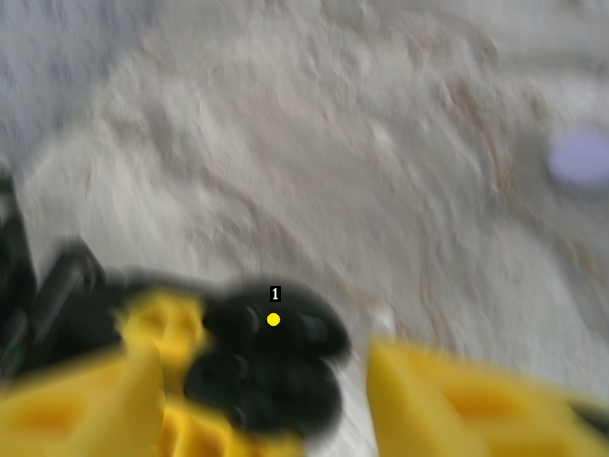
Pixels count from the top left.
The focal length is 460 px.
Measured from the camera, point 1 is 0.139m away.
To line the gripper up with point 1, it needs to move 0.004m to the right.
